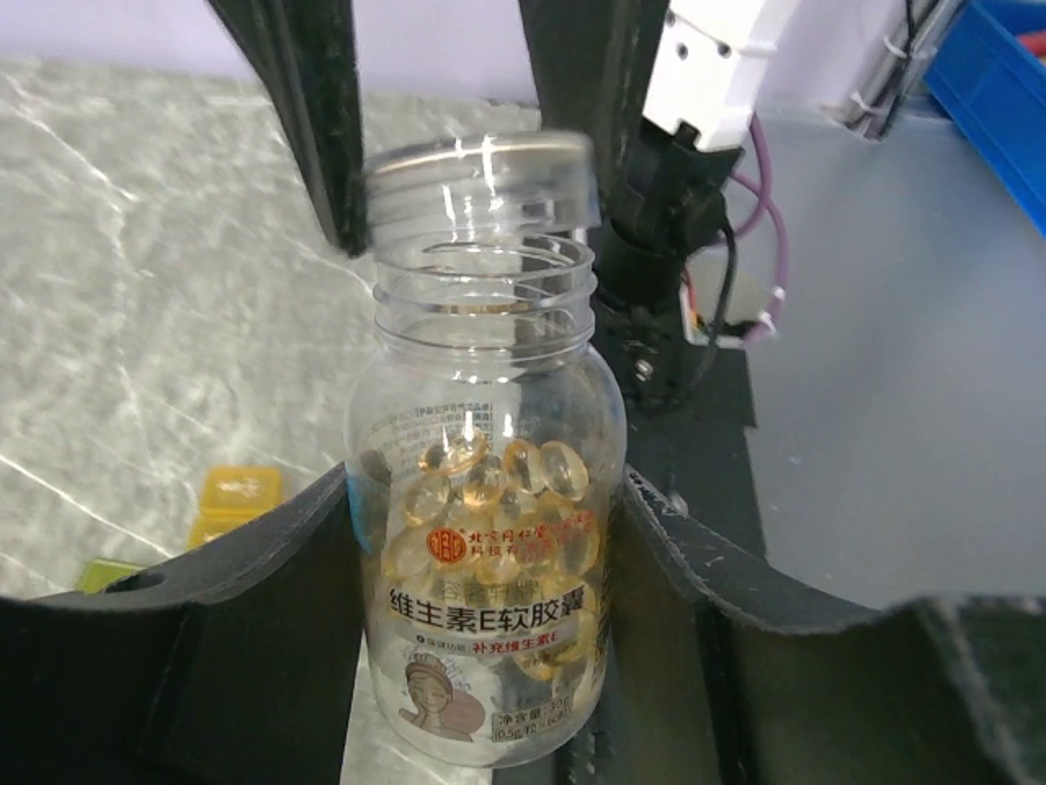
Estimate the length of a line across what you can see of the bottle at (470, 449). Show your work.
Physical size ~ 4.7 cm
Opposite edges: (347, 449), (625, 449)
Size in the image = 625 - 347 = 278 px
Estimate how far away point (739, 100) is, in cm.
33.4
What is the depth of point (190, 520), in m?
0.363
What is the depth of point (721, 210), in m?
0.375
